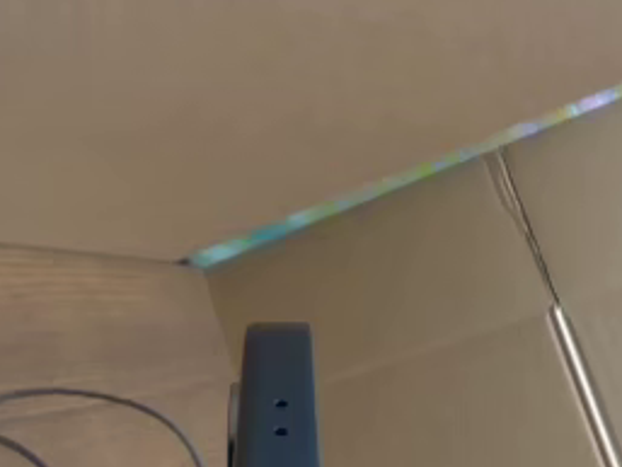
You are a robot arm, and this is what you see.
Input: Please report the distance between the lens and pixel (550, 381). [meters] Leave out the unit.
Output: 0.969
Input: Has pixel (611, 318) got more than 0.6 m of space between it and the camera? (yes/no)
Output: yes
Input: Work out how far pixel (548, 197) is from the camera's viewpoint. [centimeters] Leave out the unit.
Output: 99.9
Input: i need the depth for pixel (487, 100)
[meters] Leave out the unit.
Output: 0.841
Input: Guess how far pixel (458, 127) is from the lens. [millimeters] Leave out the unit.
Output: 900
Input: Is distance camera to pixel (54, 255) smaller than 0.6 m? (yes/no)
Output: no
